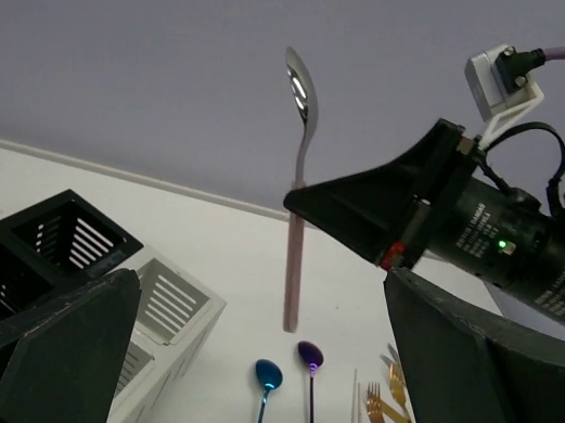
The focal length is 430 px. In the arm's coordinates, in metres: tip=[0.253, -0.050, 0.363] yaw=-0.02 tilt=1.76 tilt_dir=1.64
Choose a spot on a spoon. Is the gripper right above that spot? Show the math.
Spoon: pixel (268, 373)
Where the gripper would land: below the picture
Offset right in the picture ≈ 0.153 m
Offset up in the picture ≈ 0.204 m
Picture right, in the arm's axes = (cos(yaw), sin(yaw)) = (cos(-0.02), sin(-0.02)) = (1.000, -0.020)
Picture up, in the arm's axes = (-sin(yaw), cos(yaw)) = (0.020, 1.000)
Move = offset right * picture right + offset up * picture up = 0.153 * (1.000, -0.020) + 0.204 * (0.020, 1.000) = (0.157, 0.201) m
Goal = tip + move = (0.253, -0.050) + (0.157, 0.201) = (0.410, 0.151) m
Length of the move = sqrt(0.157^2 + 0.201^2) = 0.255 m
Lined up (within 0.02 m)? 0.255 >= 0.02, so no
